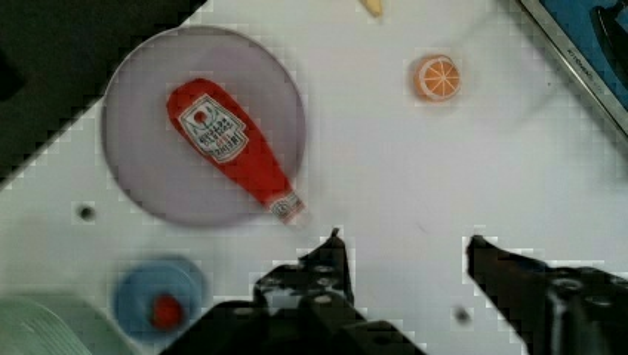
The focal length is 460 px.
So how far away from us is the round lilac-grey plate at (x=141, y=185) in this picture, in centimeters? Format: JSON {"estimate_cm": 55.3}
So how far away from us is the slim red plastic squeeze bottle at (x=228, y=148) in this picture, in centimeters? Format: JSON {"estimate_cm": 52.2}
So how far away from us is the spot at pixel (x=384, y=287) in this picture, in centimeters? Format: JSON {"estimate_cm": 56.8}
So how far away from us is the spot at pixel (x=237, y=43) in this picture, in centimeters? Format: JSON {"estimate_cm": 55.2}
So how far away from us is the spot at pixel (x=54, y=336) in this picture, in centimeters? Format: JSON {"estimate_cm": 49.8}
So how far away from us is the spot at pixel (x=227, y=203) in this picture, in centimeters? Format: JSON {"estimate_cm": 56.1}
